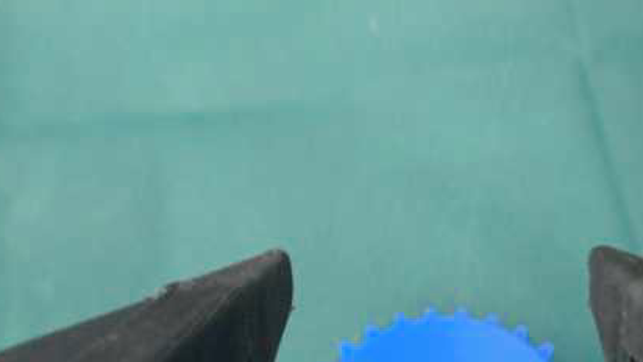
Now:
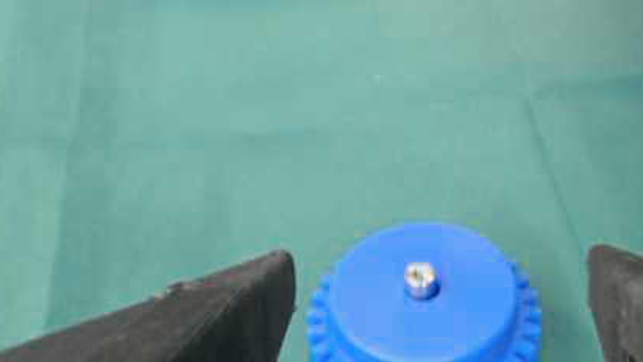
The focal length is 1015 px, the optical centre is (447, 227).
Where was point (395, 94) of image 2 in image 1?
[400, 51]
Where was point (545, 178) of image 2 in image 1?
[606, 194]
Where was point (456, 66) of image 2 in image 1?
[483, 7]
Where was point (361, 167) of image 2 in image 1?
[353, 170]
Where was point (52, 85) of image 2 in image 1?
out of view
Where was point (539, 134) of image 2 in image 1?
[597, 122]
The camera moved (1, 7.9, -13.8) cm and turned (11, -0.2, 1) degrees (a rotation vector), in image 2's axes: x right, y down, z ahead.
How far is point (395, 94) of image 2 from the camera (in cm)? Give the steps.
In image 1: (400, 51)
Lens distortion: small
Corrected for the turn = (400, 51) rotated by (-11, 0.2, -1) degrees = (403, 248)
Disparity in y = 248 − 94 = 154 px
Pixels from centre = 248 − 227 = 21 px
Depth = (focal length × move down − pixels from centre × move ahead) ÷ disparity = (1015 × 7.9 − 21 × (-13.8)) ÷ 154 = (8018.5 − (-289.8)) ÷ 154 = 8308.3 ÷ 154 = 53.9 cm
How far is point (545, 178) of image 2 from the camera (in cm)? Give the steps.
In image 1: (606, 194)
Lens distortion: small
Corrected for the turn = (606, 194) rotated by (-11, 0.2, -1) degrees = (613, 387)
Disparity in y = 387 − 178 = 209 px
Pixels from centre = 387 − 227 = 160 px
Depth = (focal length × move down − pixels from centre × move ahead) ÷ disparity = (1015 × 7.9 − 160 × (-13.8)) ÷ 209 = (8018.5 − (-2208)) ÷ 209 = 10226.5 ÷ 209 = 48.9 cm
